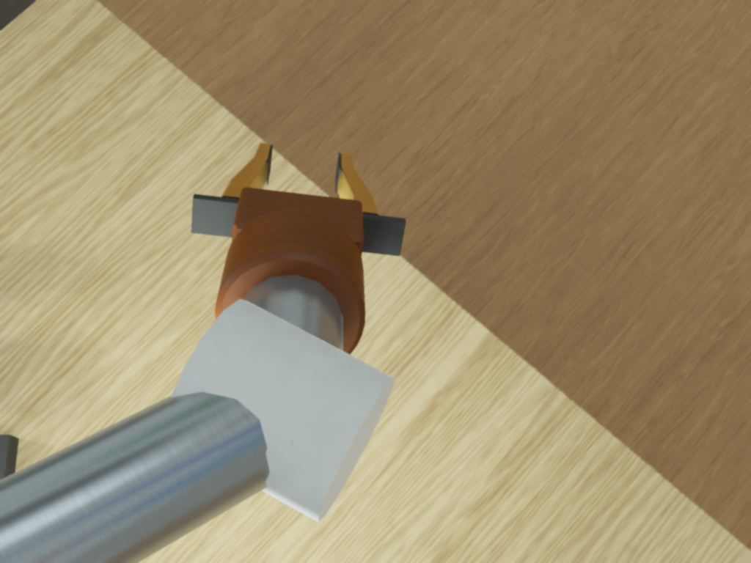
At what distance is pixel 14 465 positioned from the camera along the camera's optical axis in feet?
2.743

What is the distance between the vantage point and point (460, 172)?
67.70 inches

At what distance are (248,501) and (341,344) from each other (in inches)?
17.66

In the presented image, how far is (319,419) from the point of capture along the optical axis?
35.8 centimetres

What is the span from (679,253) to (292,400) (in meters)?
1.435

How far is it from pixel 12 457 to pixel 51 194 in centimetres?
26.5

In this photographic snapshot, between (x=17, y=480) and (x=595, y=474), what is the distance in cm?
61.3

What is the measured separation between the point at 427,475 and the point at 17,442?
379 millimetres

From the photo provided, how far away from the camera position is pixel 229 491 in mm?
355

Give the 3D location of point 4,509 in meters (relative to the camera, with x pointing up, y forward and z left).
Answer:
(-0.079, 0.318, 0.129)

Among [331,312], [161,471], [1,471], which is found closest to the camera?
[161,471]

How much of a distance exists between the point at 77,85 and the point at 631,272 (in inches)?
41.59

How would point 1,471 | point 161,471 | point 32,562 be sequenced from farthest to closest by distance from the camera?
point 1,471 > point 161,471 > point 32,562

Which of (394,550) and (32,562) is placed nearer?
(32,562)

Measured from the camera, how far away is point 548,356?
1.608 m

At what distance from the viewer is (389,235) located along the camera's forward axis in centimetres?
54.7

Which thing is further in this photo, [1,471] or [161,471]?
[1,471]

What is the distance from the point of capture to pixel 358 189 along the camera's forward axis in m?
0.577

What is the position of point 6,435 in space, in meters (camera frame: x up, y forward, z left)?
(-0.139, 0.826, 0.333)

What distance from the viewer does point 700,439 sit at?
156.1 cm

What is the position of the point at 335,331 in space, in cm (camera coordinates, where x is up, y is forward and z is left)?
(-2.3, 42.1, 1.8)

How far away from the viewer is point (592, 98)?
176.6cm
